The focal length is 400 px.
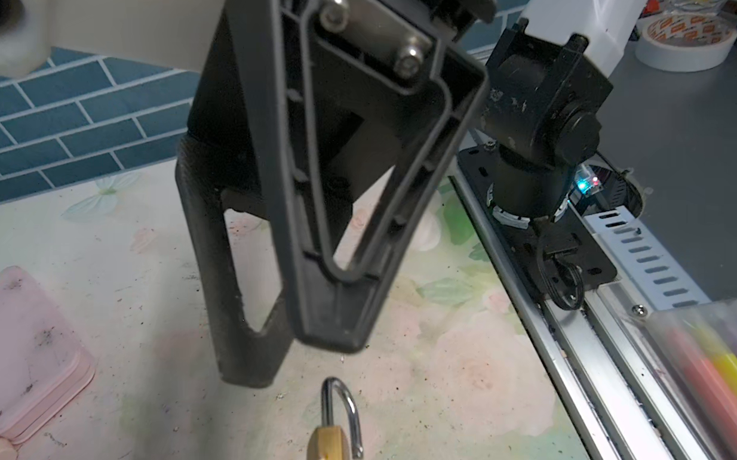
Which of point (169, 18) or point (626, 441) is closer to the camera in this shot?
point (169, 18)

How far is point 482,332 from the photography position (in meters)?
0.338

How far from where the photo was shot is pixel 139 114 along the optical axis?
0.592 meters

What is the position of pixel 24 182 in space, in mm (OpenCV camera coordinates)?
(-569, -73, 613)

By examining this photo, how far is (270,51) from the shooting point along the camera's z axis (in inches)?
3.28

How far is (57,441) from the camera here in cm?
30.3

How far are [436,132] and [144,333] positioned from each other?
38.0cm

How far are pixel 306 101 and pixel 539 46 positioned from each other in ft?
0.900

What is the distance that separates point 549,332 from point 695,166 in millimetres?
246

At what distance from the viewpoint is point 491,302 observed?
357mm

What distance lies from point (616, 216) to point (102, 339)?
512mm

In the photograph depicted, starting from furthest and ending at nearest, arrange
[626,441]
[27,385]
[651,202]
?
[651,202] > [27,385] > [626,441]

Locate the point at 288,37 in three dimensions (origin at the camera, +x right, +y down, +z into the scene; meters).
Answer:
(-0.018, -0.037, 0.087)

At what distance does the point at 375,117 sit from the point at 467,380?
0.833 ft

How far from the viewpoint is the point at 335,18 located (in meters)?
0.095

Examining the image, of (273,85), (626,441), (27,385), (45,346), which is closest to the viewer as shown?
(273,85)

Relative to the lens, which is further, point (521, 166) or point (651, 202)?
point (651, 202)

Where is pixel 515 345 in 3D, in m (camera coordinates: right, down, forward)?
(0.115, 0.088, 0.326)

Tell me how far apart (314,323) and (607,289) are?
13.63 inches

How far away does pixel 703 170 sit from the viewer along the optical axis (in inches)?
17.25

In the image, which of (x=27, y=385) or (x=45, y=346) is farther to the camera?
(x=45, y=346)

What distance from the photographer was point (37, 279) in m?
0.443

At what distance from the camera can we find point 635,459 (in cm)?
26.5
